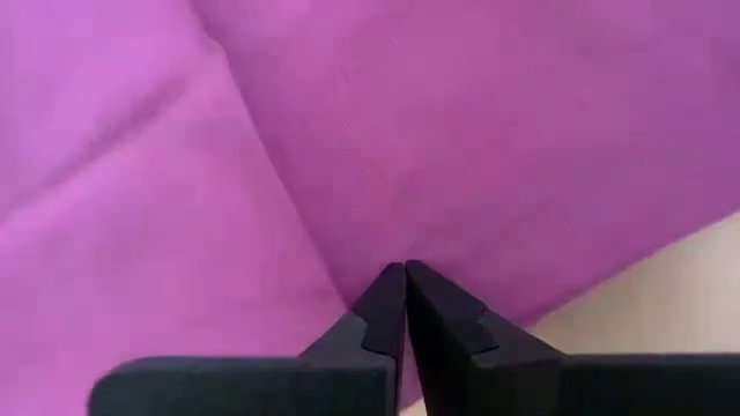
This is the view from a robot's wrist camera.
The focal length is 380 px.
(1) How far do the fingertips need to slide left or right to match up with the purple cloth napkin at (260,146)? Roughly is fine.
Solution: 5cm left
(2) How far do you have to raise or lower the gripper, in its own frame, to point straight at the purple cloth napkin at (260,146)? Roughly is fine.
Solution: 3cm up
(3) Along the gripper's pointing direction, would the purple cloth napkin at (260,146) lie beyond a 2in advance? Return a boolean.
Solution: false
